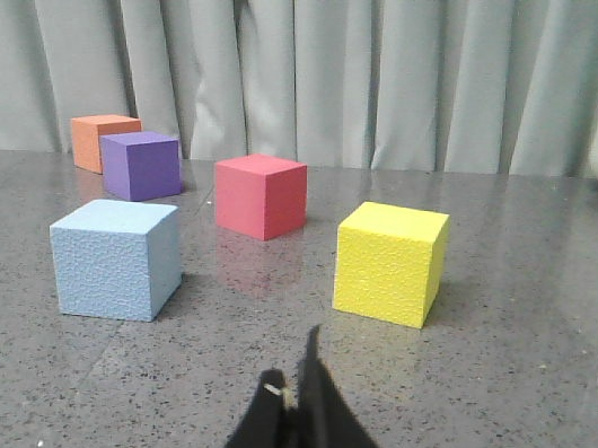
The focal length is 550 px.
Q1. Find the depth of the red cube seen at (260, 186).
A1. 19 in

Q2. Find the depth of the yellow cube seen at (390, 247).
A2. 13 in

Q3. left or right to line up w/ the yellow cube seen at (390, 247)?
A3. Right

